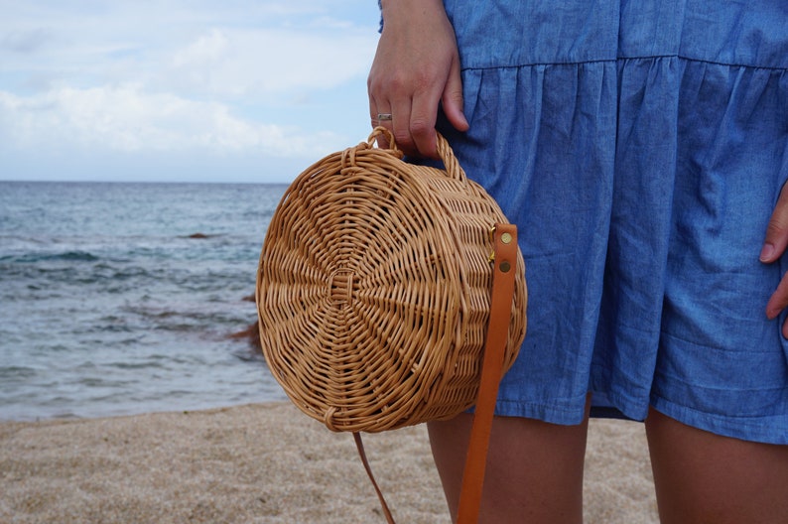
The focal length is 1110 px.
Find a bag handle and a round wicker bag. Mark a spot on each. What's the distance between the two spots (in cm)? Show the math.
Bag handle: at (441, 152), depth: about 90.3 cm
Round wicker bag: at (381, 289), depth: about 84.3 cm
Gap across the image: about 12.0 cm
Depth gap = 90.3 - 84.3 = 6.0 cm
Total distance = sqrt(gap across the image^2 + depth gap^2) = sqrt(12.0^2 + 6.0^2) = 13.4 cm
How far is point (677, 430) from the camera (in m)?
0.881
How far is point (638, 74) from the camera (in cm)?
86.2
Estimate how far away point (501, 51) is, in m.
0.898
